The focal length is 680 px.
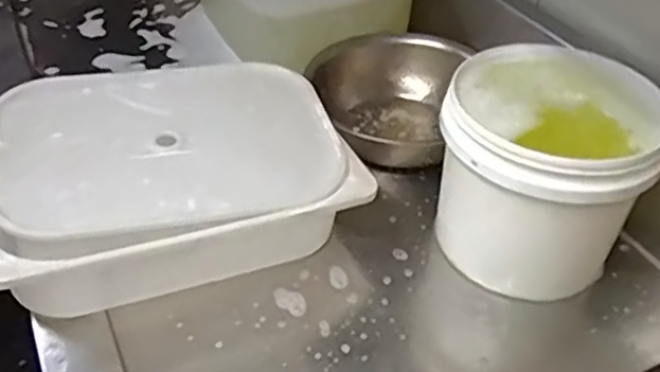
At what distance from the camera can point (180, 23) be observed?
120.1 cm

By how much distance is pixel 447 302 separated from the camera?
0.74m

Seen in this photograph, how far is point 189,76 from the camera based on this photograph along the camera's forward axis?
84.0 cm

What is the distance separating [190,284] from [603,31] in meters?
0.78

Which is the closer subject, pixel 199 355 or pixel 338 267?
pixel 199 355

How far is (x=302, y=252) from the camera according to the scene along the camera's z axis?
785mm

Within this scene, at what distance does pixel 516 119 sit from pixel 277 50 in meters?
0.49

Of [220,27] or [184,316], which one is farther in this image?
[220,27]

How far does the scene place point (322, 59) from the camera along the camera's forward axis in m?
0.99

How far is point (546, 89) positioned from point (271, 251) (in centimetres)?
34.7

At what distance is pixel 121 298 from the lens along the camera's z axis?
0.69m

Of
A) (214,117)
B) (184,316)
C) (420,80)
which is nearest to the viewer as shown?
(184,316)

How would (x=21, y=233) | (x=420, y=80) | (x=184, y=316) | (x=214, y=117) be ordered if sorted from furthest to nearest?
(x=420, y=80) > (x=214, y=117) > (x=184, y=316) > (x=21, y=233)

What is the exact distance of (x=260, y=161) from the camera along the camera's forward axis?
77.8 centimetres

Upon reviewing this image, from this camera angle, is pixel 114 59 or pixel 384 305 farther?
pixel 114 59

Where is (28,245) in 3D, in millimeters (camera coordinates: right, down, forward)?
(-301, 60, 659)

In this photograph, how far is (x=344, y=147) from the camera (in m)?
0.79

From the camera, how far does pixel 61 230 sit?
654mm

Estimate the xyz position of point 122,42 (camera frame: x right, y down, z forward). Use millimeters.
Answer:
(-367, -252, 1164)

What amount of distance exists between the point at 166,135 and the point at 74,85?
5.74 inches

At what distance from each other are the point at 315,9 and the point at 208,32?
0.19 m

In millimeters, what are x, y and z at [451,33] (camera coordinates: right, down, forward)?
(193, -243, 1083)

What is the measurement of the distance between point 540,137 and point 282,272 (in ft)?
1.02
